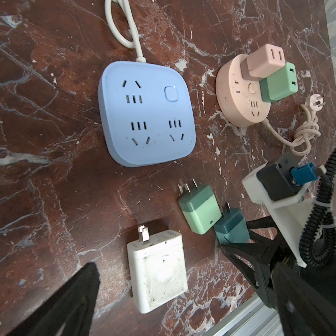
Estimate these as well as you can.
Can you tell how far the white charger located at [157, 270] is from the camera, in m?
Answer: 0.188 metres
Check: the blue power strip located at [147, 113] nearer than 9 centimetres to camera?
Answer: No
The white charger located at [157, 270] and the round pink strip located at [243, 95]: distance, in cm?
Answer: 24.5 centimetres
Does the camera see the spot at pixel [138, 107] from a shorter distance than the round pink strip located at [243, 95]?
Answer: Yes
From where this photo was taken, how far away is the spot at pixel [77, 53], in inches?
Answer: 7.9 inches
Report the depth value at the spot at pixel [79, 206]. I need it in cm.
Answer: 19.1 centimetres
